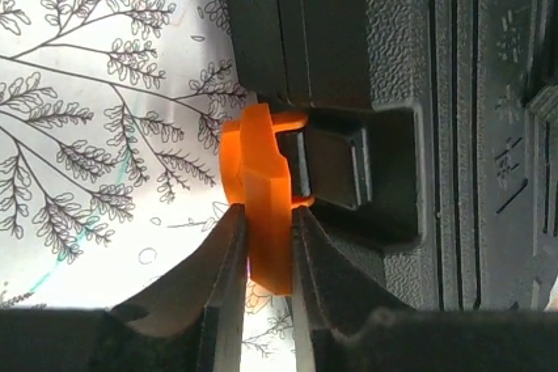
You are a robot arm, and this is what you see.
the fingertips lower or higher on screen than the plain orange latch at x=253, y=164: lower
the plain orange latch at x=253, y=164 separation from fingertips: 26 millimetres
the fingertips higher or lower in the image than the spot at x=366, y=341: higher
